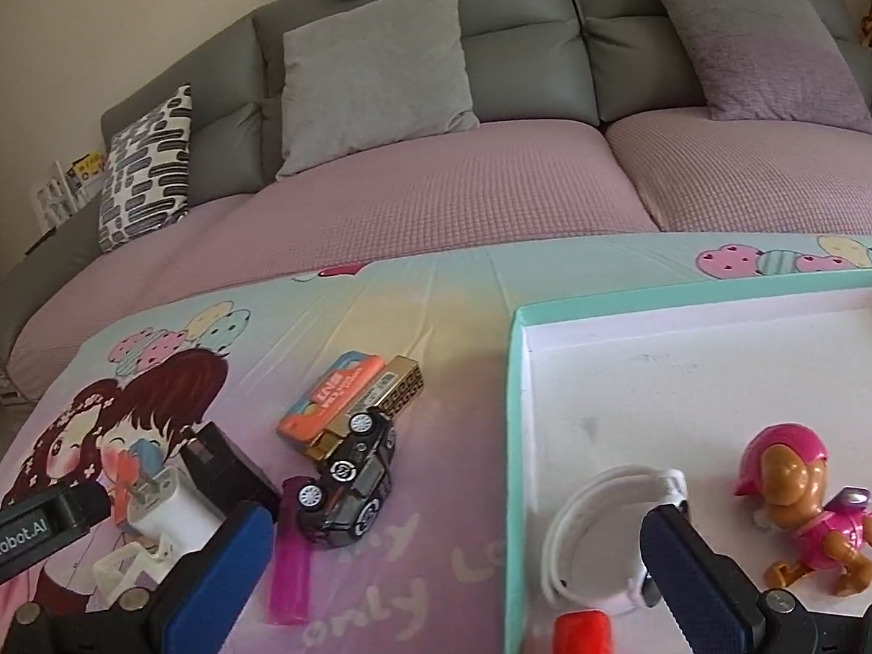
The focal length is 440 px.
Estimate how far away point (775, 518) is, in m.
0.125
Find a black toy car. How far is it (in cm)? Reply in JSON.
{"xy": [338, 505], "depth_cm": 18.3}
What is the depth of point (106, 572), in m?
0.149
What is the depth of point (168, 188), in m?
0.865
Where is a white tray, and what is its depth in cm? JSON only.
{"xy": [659, 376], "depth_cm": 21.3}
